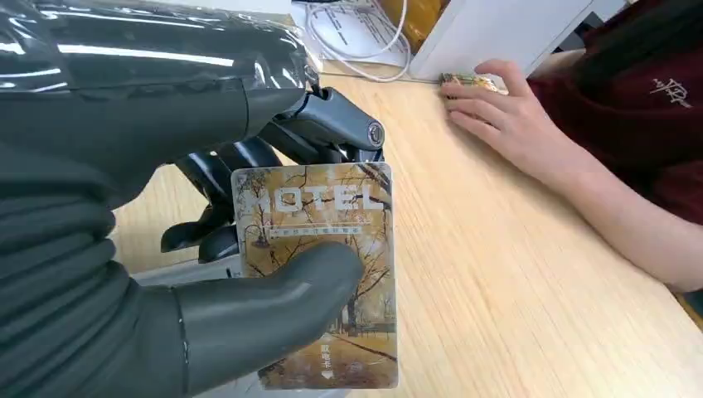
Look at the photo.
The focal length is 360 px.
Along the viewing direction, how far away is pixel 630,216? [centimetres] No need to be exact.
34
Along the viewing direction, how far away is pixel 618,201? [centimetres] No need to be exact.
34
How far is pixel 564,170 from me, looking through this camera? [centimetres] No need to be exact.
34
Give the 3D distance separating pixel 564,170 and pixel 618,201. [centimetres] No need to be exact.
6
